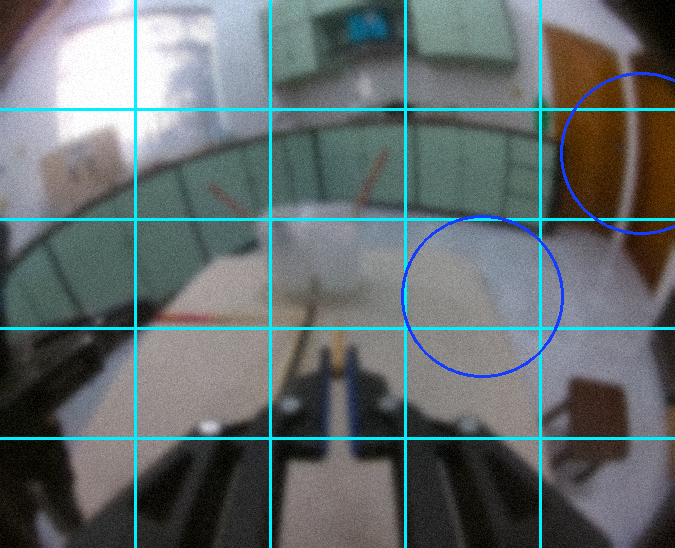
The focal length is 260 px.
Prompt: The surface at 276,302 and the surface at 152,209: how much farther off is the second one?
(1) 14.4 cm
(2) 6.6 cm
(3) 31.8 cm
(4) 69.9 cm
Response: (4)

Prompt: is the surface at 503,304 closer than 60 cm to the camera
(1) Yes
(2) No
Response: (2)

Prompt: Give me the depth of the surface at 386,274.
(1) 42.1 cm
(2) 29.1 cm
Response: (1)

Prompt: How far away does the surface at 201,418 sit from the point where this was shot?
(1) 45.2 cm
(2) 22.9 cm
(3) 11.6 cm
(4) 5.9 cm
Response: (2)

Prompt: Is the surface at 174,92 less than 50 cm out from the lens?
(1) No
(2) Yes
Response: (1)

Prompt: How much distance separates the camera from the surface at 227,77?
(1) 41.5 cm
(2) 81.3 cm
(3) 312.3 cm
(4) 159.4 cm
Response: (4)

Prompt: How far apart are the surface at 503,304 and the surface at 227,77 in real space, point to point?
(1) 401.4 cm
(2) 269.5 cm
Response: (2)

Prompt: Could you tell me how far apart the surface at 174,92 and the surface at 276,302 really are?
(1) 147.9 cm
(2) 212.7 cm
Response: (2)

